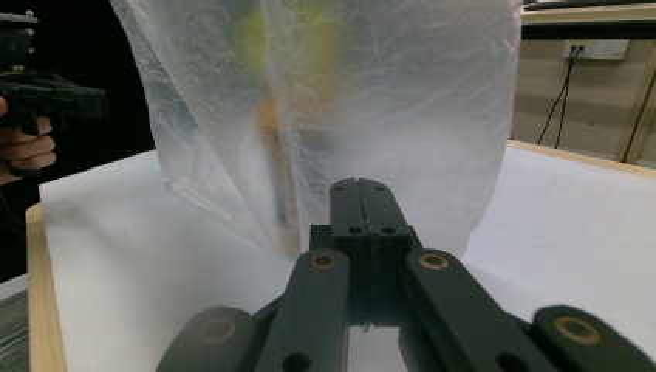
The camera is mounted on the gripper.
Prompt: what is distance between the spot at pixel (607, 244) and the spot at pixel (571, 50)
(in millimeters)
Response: 1351 millimetres

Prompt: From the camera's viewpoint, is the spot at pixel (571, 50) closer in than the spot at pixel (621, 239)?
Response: no

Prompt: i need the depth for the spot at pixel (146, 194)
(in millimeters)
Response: 444 millimetres

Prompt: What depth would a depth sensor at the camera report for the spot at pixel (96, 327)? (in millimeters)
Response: 255 millimetres

